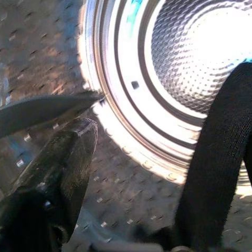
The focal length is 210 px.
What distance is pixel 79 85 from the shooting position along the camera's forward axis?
49.0 cm

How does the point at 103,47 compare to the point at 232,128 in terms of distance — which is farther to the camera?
the point at 103,47

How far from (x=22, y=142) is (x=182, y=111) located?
1.156ft

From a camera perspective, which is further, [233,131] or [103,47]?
[103,47]

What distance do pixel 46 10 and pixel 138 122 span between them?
298mm

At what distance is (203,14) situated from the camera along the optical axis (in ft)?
1.443

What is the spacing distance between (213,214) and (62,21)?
451 mm

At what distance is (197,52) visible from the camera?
466 millimetres

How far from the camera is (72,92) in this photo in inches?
18.93

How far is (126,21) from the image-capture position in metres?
0.479

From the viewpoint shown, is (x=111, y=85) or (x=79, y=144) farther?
(x=111, y=85)

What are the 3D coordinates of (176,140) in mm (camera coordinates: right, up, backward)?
(121, -34, -501)

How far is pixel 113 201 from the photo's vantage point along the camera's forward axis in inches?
16.90

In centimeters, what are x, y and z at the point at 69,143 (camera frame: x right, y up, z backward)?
(-1.8, -0.6, -6.9)

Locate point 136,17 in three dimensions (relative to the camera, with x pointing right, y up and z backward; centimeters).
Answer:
(2.3, 24.8, -47.7)

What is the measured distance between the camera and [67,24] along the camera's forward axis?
0.437 meters

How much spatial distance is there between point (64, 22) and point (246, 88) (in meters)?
0.429

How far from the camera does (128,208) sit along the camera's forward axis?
429mm

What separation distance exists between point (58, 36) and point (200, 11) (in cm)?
30.1

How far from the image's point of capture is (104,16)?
46.7 cm

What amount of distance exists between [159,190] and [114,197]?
95 mm
